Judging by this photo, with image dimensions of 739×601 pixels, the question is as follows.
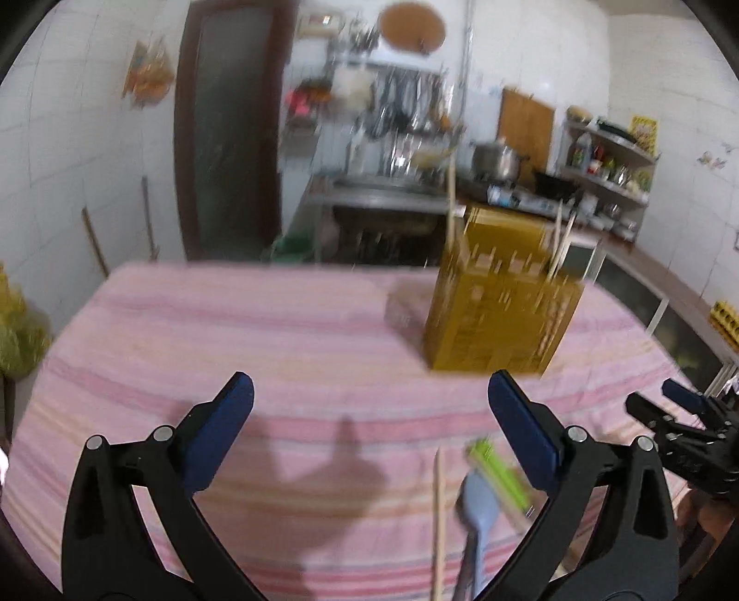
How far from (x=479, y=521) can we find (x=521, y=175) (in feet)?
6.041

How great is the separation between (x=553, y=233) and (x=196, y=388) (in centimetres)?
43.9

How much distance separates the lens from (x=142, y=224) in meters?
1.276

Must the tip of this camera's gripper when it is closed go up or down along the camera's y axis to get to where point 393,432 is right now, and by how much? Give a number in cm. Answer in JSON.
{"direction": "down", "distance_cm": 8.9}

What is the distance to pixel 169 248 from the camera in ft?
4.865

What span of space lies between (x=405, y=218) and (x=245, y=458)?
104.0 centimetres

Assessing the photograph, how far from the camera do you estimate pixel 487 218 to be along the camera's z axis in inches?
11.33

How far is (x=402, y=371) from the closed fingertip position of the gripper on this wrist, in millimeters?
179

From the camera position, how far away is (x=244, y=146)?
1.278 metres

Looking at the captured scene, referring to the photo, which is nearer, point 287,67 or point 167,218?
point 287,67

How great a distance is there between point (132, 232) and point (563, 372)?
1.888 metres

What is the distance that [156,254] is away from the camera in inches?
57.48

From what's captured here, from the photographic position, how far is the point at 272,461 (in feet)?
0.636

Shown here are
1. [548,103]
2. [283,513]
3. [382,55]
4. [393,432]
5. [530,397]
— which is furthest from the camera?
[548,103]

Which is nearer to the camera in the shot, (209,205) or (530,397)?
(530,397)

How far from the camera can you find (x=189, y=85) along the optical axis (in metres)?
0.999

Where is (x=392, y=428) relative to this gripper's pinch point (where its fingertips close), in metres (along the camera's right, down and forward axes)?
(0.021, 0.085, 0.107)

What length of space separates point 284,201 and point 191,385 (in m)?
1.400

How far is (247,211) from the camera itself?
147.8cm

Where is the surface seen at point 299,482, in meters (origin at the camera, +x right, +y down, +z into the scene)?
(-0.054, 0.146, 0.183)

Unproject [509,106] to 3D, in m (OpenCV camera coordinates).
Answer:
(0.831, -1.117, 1.274)

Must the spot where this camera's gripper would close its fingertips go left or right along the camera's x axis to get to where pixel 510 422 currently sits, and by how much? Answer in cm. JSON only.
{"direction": "right", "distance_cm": 5.1}

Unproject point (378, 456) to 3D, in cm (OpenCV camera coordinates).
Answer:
(0.8, 13.5, 21.3)

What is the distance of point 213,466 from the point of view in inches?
2.66

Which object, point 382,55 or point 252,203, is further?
point 252,203

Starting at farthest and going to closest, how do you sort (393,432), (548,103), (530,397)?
(548,103) → (530,397) → (393,432)

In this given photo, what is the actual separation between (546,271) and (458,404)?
0.656 feet
